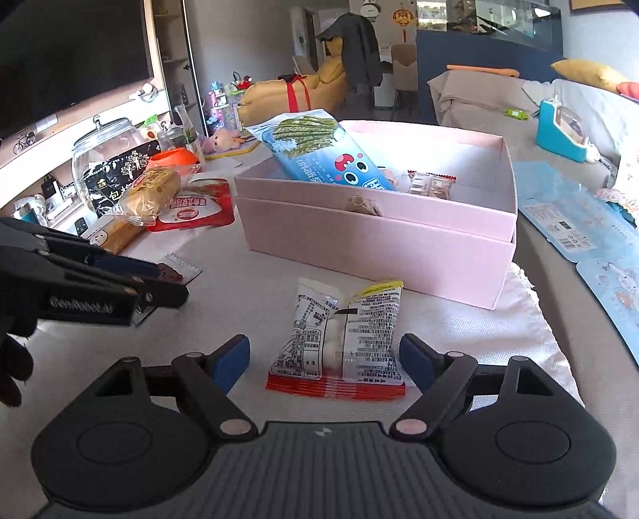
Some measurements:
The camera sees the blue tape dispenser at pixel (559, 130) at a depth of 58 centimeters.
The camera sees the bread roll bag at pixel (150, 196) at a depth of 26 centimeters.
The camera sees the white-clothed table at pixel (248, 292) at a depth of 21 centimeters.
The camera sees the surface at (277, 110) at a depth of 159 centimeters.
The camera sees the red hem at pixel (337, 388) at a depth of 14 centimeters.
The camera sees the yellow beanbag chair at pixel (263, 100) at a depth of 153 centimeters.
